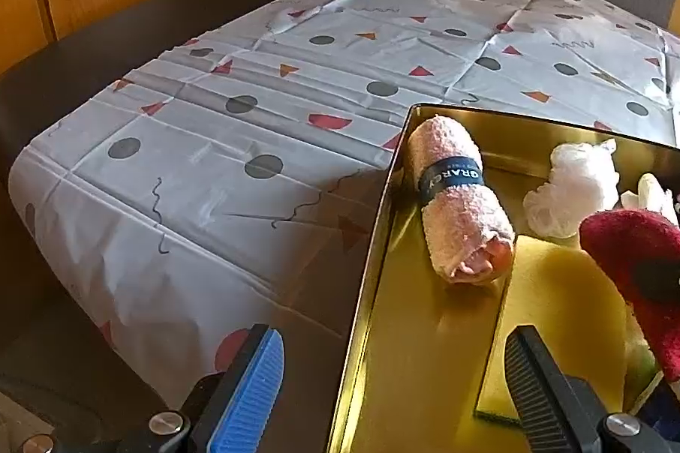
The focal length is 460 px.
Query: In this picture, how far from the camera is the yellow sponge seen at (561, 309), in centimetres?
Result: 22.4 centimetres
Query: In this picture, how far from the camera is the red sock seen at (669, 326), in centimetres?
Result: 18.2 centimetres
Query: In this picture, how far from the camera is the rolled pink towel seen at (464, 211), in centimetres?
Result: 25.4 centimetres
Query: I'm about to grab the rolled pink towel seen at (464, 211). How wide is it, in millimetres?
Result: 45 millimetres
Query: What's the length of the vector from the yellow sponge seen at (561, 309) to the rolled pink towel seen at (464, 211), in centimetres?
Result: 7.6 centimetres
